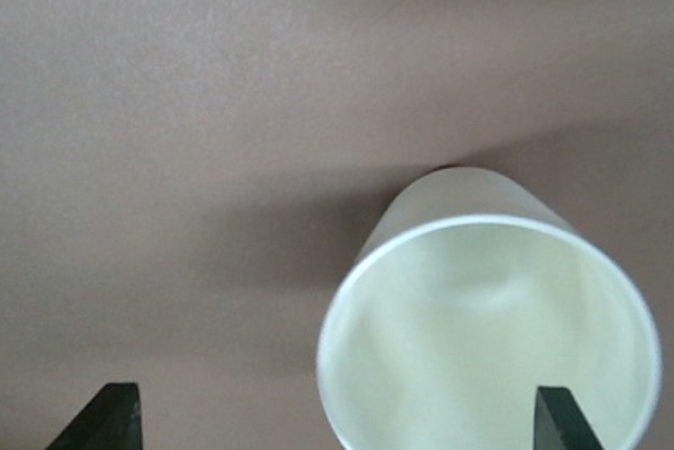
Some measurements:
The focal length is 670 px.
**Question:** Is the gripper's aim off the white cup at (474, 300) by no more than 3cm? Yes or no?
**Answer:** No

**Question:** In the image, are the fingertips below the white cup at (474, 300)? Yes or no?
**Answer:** Yes.

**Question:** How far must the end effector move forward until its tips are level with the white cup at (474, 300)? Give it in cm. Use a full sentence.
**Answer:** Depth-wise, along the approach, the white cup at (474, 300) lies in front of the fingers by 6.4cm.

